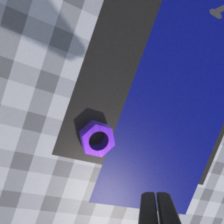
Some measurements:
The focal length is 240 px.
<question>how far apart the nut located at x=102, y=145 and the spot at pixel x=209, y=73</question>
<answer>3.7 in.</answer>
<question>how far apart the spot at pixel x=17, y=81 and the spot at pixel x=29, y=46</question>
<answer>0.8 in.</answer>
<question>how far apart the spot at pixel x=151, y=152 and the spot at pixel x=75, y=169</question>
<answer>2.2 in.</answer>
<question>how far apart the spot at pixel x=137, y=148 and the spot at pixel x=178, y=45</question>
<answer>3.0 in.</answer>
<question>Tell me how far into the scene the spot at pixel x=17, y=81 sits, measured from the camera.</question>
<answer>5.3 in.</answer>
<question>Of the spot at pixel x=29, y=46 and the spot at pixel x=151, y=152, which has the smaller depth?</question>
<answer>The spot at pixel x=29, y=46.</answer>
